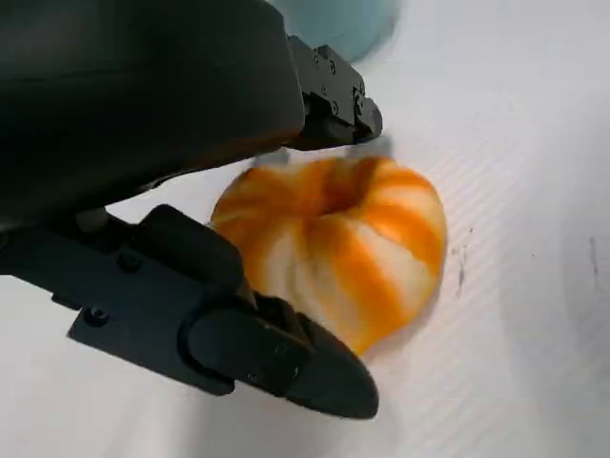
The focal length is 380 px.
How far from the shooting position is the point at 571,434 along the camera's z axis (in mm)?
113

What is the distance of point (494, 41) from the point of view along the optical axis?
18.9cm

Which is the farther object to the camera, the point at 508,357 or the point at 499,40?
the point at 499,40

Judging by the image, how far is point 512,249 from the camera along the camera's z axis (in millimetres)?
143

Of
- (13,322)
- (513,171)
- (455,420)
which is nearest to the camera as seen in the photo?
(455,420)

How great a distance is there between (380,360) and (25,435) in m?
0.196

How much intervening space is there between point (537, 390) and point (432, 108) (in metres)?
0.131

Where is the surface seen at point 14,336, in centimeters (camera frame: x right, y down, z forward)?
(-18.8, 6.7, 23.6)

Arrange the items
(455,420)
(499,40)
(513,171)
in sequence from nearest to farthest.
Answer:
(455,420), (513,171), (499,40)

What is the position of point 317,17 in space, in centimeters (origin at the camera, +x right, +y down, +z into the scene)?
(0.4, -10.6, 18.5)

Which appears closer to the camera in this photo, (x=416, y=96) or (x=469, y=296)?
(x=469, y=296)

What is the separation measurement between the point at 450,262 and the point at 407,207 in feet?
0.106

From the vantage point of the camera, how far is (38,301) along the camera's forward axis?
0.791ft

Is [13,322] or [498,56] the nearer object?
[498,56]

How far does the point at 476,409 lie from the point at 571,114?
12.7 cm

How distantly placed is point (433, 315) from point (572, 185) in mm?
74

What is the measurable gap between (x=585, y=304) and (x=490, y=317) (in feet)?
0.100

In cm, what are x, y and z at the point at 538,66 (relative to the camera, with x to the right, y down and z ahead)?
(10.6, -7.7, 17.3)

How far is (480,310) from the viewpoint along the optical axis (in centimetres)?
13.8

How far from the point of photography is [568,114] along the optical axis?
15.8 cm

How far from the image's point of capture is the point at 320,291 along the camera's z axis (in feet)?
0.420

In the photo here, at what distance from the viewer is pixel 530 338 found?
5.05 inches

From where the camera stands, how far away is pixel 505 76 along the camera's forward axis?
178 mm
